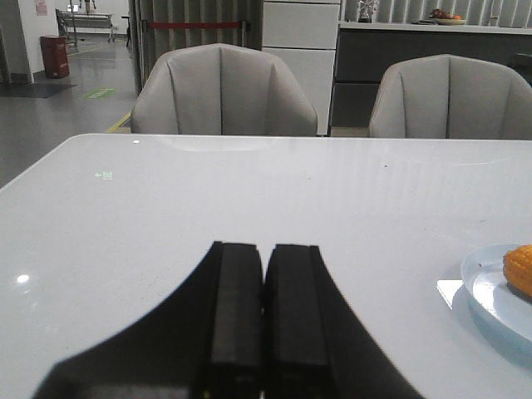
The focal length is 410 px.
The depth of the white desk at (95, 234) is forty-nine centimetres.
